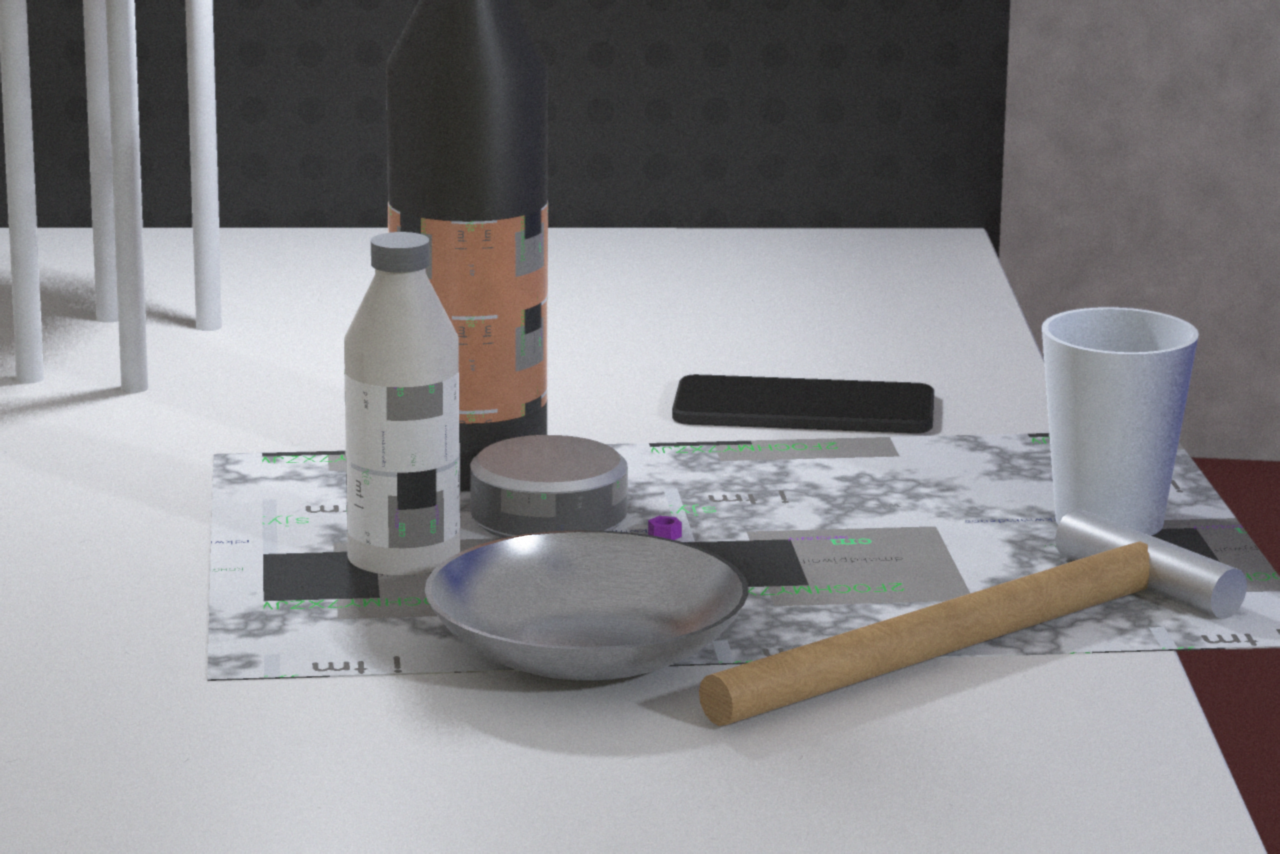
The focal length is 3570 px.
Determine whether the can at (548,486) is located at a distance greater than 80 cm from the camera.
Yes.
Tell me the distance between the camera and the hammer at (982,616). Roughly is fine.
176 cm.
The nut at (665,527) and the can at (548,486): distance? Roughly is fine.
7 cm.
